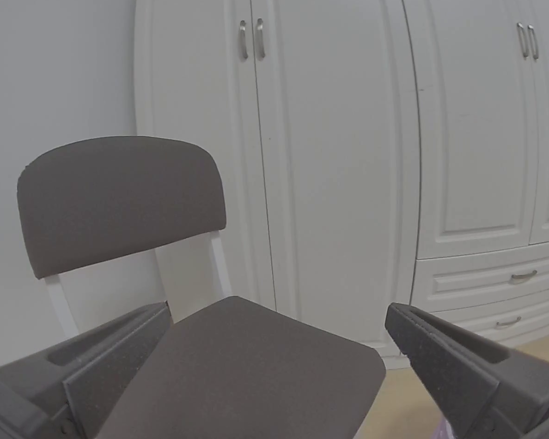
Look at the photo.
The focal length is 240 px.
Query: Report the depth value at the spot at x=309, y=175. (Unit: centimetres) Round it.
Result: I'd estimate 59 cm.
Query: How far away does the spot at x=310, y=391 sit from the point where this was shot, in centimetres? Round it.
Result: Around 29 cm.
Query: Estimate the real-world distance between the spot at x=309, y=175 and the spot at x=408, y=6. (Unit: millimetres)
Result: 518 mm or so.
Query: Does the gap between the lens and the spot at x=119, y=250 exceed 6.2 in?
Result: Yes
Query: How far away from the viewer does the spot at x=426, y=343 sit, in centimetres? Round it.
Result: 7 cm.
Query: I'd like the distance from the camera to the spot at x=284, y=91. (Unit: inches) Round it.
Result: Roughly 21 in from the viewpoint.
